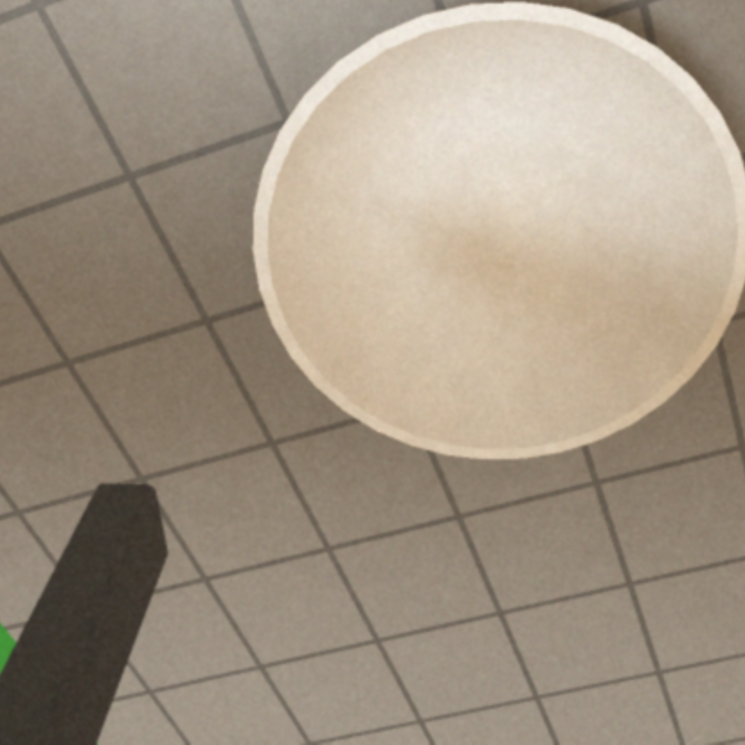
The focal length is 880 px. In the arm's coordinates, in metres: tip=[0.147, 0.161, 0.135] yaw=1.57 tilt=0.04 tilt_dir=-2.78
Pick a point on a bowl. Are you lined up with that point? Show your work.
Bowl: at (502, 231)
Where the gripper would land: (496, 174)
Offset right in the image ~ 0.002 m
Offset up in the image ~ -0.014 m
Image right, in the arm's axes = (cos(yaw), sin(yaw)) = (cos(1.57), sin(1.57)) = (0.001, 1.000)
Image up, in the arm's axes = (-sin(yaw), cos(yaw)) = (-1.000, 0.001)
Move = offset right * image right + offset up * image up = 0.002 * (0.001, 1.000) + (-0.014) * (-1.000, 0.001) = (0.014, 0.002) m
New position = tip + move = (0.147, 0.161) + (0.014, 0.002) = (0.161, 0.163) m
Length of the move = sqrt(0.014**2 + 0.002**2) = 0.014 m
Lined up (within 0.02 m)? 0.014 < 0.02, so yes
